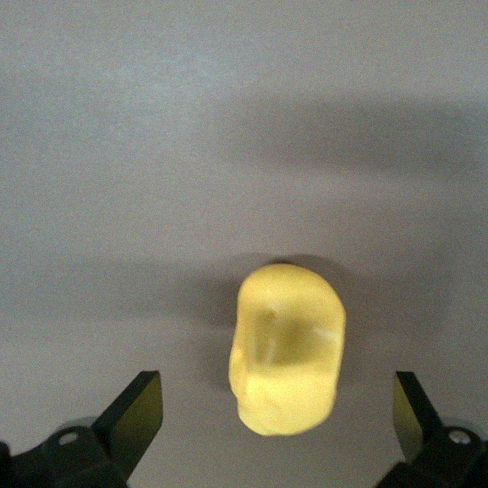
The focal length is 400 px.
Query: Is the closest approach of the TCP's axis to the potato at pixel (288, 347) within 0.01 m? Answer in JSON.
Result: {"estimate": false}
